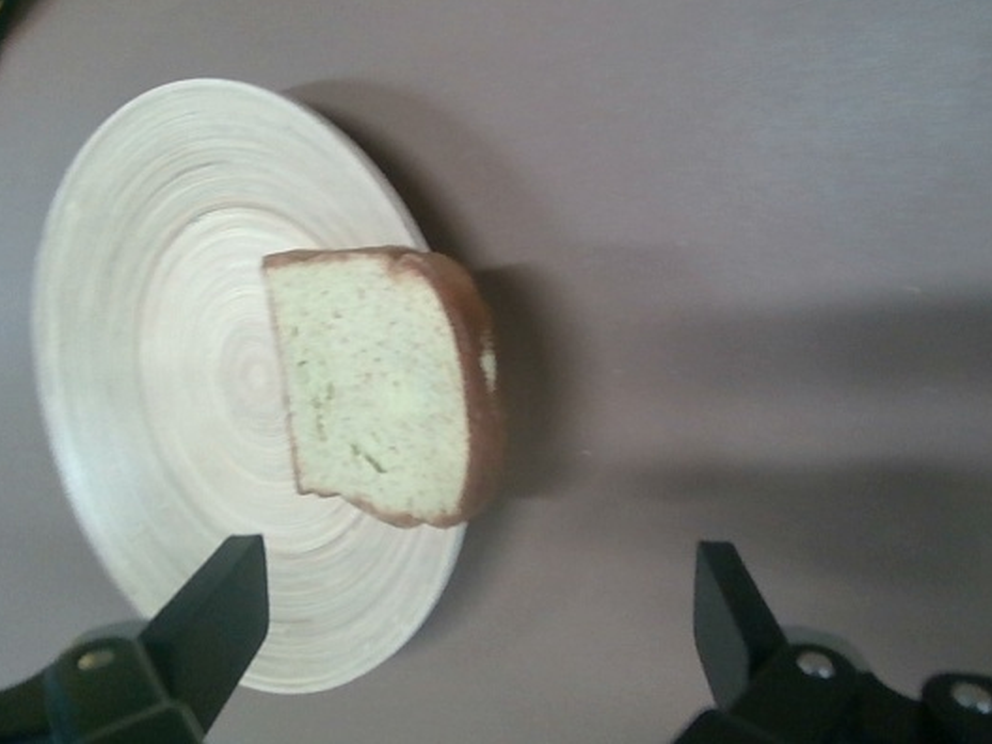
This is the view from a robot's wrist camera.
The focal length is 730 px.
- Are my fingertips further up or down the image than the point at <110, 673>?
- Up.
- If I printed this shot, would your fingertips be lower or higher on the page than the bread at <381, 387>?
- Lower.
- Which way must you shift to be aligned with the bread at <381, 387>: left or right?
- Left.
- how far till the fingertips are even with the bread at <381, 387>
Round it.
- ~5in.
